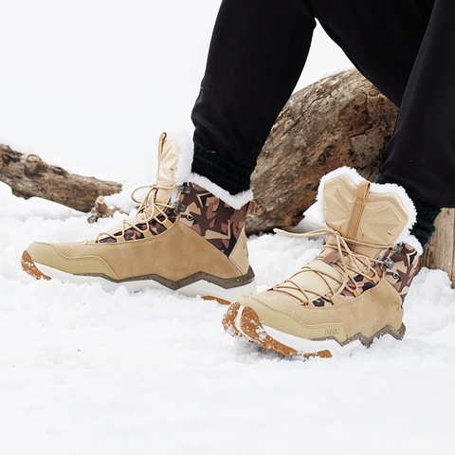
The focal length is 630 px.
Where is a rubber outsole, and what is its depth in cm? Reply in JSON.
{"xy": [135, 284], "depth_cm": 78.0}
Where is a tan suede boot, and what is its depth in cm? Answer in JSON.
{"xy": [160, 244], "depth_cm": 77.7}
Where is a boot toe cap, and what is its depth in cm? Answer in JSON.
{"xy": [68, 259], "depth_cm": 76.5}
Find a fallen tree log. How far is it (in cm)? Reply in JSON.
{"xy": [318, 145], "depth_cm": 104.8}
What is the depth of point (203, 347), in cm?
63.5
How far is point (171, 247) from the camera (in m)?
0.778
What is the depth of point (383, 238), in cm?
67.1
